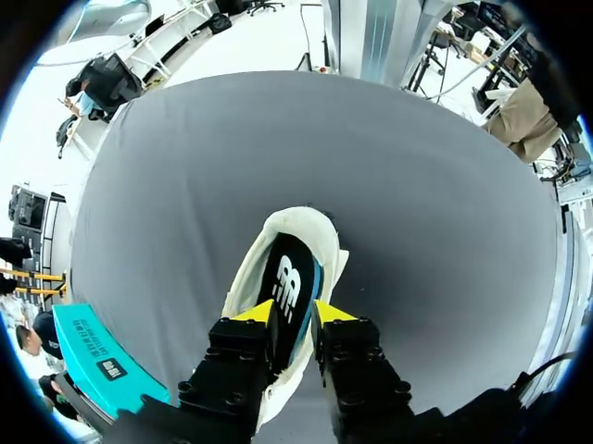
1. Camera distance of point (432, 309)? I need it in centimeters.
19.2 centimeters
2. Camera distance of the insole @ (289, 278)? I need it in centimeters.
14.1 centimeters
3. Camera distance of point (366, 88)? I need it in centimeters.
26.4 centimeters
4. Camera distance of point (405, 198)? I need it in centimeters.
22.3 centimeters
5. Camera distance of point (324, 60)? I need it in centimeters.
77.4 centimeters
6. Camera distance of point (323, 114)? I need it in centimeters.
26.2 centimeters
